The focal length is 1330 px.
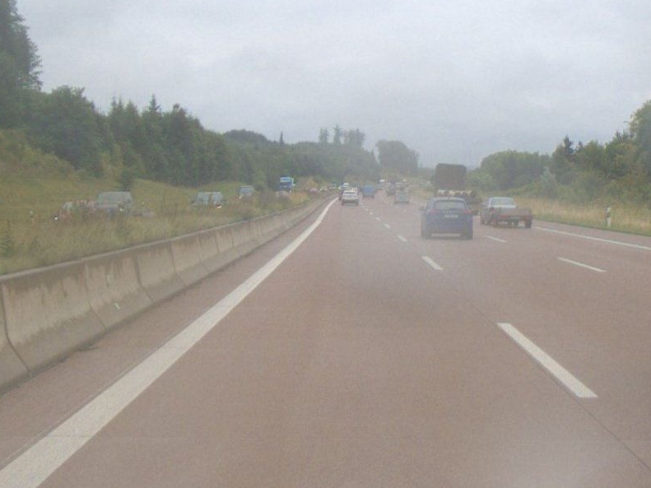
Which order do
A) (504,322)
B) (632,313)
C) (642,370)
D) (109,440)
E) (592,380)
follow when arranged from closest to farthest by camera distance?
1. (109,440)
2. (592,380)
3. (642,370)
4. (504,322)
5. (632,313)

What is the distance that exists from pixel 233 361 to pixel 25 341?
1982mm

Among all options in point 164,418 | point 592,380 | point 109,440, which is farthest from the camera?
point 592,380

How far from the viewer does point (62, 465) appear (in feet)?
25.4

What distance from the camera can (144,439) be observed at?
8587 mm

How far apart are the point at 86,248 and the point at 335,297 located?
5920 mm

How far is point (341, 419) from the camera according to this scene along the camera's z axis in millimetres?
9316

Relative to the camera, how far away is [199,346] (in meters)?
13.9

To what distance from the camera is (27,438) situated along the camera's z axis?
865 cm

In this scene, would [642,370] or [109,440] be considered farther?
[642,370]

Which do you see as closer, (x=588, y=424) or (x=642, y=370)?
(x=588, y=424)

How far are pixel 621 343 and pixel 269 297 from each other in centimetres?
729

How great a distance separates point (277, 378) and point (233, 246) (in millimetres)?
19898

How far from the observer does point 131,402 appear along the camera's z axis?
10.0 m

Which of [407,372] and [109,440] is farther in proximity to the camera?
[407,372]

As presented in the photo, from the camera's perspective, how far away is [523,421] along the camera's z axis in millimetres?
9151

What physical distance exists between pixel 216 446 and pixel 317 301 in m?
11.1

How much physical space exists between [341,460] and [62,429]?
2073 mm

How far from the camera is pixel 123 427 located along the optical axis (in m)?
9.06

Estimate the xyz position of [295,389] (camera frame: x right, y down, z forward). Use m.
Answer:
(-0.24, 1.11, 10.69)

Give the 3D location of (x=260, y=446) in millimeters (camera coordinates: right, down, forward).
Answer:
(-393, 1178, 8200)

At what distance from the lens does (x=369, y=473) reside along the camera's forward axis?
7563 millimetres

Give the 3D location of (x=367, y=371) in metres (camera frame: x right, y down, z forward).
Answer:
(0.38, 1.08, 11.88)
